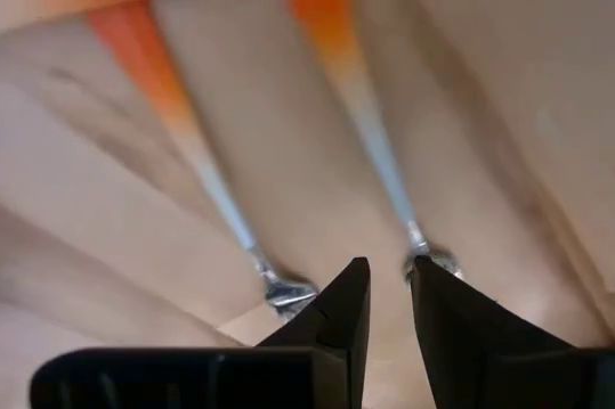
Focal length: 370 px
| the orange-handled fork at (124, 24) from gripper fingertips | 9 cm |
